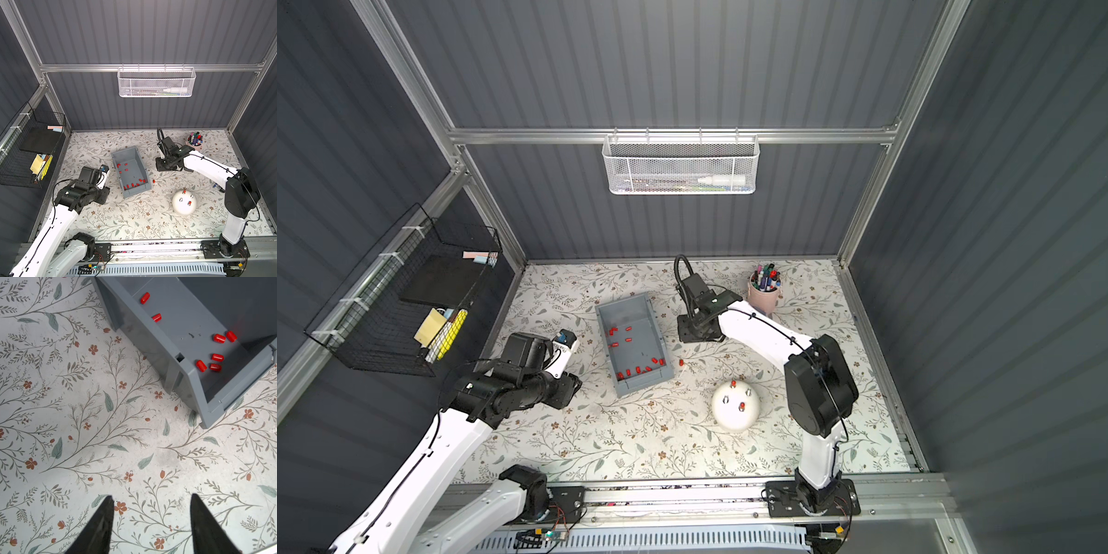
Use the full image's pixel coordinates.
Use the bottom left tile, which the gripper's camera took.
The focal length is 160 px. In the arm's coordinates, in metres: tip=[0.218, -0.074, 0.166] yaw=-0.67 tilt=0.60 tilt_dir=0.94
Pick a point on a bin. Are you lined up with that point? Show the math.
Bin: at (191, 384)
Spot straight below the gripper: (151, 461)
Error right in the picture: about 0.040 m
Error up in the picture: about 0.085 m
Picture right, in the arm's axes = (cos(yaw), sin(yaw)) = (cos(-0.67), sin(-0.67)) = (0.784, -0.621)
Picture up, in the arm's axes = (-sin(yaw), cos(yaw)) = (0.621, 0.784)
Move = error right * picture right + error up * picture up = 0.040 * (0.784, -0.621) + 0.085 * (0.621, 0.784) = (0.084, 0.042) m
Goal = tip + move = (0.218, -0.074) + (0.084, 0.042) = (0.302, -0.032) m
Distance to move = sqrt(0.084^2 + 0.042^2) = 0.094 m
Lined up (within 0.02 m)? 0.094 >= 0.02, so no
